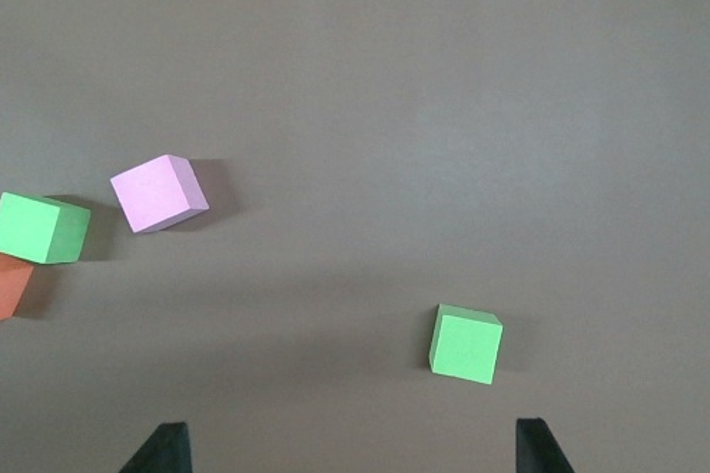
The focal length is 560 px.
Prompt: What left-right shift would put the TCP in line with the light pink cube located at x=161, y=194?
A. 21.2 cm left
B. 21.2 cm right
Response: A

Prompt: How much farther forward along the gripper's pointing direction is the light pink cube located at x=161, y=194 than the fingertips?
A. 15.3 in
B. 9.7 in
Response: A

